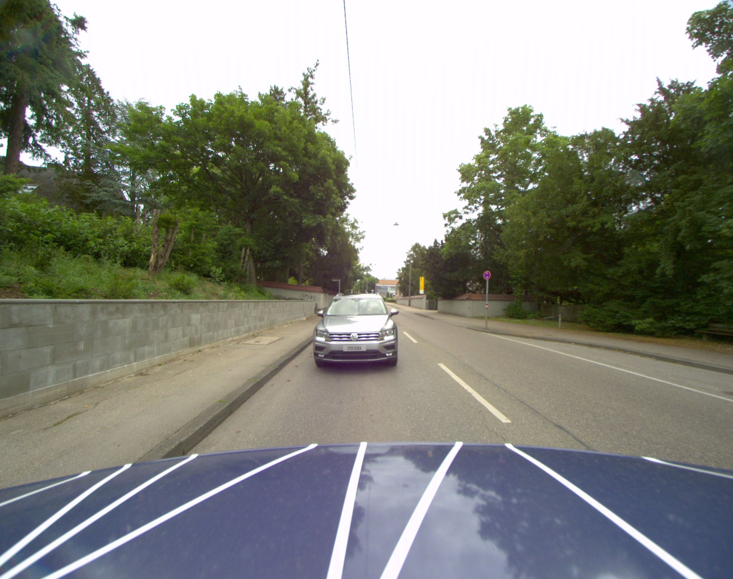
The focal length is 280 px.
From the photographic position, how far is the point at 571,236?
564 inches

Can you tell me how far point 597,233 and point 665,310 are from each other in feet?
14.2

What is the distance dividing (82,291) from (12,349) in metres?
3.04

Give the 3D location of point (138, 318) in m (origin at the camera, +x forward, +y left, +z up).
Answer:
(4.80, 3.93, -0.50)

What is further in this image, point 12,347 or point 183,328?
point 183,328

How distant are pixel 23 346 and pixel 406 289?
2371 inches

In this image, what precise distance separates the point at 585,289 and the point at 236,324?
16.0m

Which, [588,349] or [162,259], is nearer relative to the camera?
[162,259]

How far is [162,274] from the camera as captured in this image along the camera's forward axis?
368 inches

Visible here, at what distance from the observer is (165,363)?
5449mm

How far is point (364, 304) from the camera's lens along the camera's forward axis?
7.23 m

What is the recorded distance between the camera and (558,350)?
9.55 metres

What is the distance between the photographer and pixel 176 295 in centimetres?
814

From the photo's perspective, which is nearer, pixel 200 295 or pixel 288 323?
pixel 200 295

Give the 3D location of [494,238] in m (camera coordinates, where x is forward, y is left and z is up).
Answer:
(27.64, -12.27, 4.88)

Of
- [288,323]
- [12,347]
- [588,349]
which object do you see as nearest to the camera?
[12,347]

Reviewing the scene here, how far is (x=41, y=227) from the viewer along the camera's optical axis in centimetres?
665

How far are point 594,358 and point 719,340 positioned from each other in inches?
284

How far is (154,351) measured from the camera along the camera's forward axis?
516 centimetres

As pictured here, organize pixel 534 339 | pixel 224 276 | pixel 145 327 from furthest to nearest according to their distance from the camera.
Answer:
pixel 224 276 > pixel 534 339 > pixel 145 327

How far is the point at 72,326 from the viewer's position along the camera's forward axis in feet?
12.1

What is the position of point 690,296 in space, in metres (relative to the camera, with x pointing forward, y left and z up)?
(12.66, -14.35, -0.32)

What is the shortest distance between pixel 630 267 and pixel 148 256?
18.6 metres
